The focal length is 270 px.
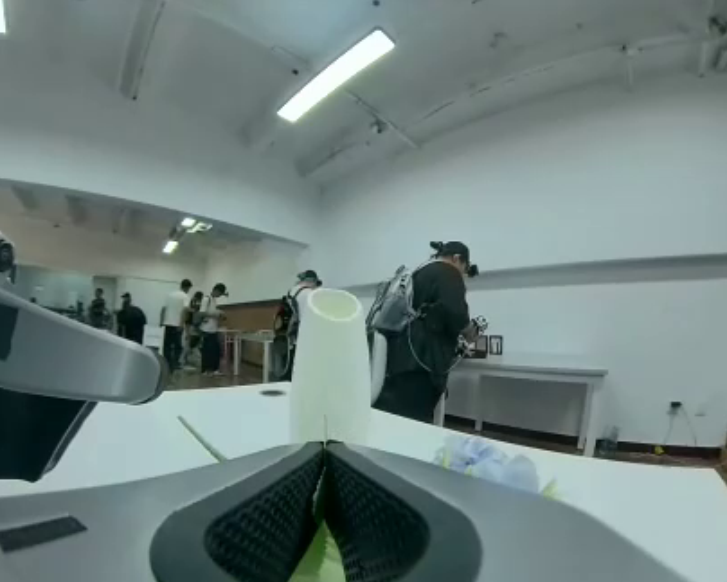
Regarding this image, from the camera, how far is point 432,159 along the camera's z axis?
2.87 metres

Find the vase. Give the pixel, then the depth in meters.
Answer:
(330, 361), 0.212 meters

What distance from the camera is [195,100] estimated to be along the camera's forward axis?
2392 millimetres

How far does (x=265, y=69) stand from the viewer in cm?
216.7

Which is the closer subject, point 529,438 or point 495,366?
point 495,366

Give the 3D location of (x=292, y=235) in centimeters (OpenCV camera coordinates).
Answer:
(-96.7, -77.8, 362.5)

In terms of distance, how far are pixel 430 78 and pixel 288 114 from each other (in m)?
1.39

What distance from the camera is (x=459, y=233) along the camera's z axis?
265.0 centimetres

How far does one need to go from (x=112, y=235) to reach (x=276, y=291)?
4.04 meters

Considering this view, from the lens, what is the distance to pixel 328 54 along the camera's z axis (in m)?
2.08

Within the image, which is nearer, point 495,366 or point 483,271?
point 495,366

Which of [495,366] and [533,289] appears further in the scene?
[533,289]

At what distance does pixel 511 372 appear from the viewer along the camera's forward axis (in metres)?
1.49

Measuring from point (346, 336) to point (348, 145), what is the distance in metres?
3.43

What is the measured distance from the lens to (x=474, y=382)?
2433mm

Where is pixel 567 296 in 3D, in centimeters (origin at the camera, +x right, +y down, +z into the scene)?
(169.4, 2.7, 202.3)

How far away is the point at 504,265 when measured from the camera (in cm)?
235.5

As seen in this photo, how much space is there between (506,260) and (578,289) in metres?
0.66
